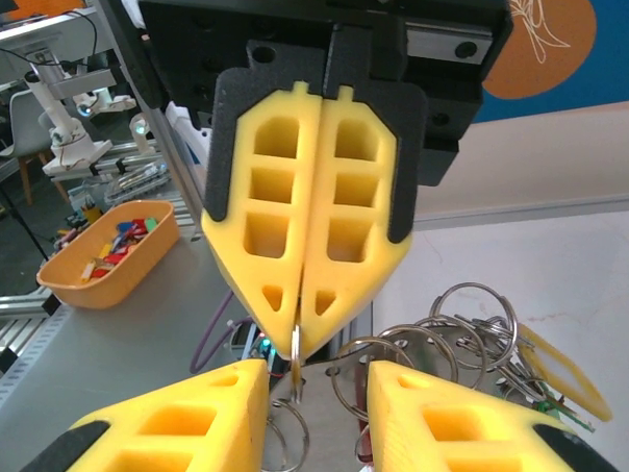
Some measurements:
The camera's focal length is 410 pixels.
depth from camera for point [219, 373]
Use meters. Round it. 0.08
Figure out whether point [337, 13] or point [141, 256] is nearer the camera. point [337, 13]
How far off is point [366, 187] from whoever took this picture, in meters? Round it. 0.10
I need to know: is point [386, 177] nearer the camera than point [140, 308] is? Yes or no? Yes
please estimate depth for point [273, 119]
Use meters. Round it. 0.10
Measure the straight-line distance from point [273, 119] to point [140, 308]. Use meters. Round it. 0.64
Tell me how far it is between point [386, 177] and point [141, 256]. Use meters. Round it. 0.68
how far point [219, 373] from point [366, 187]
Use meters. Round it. 0.05
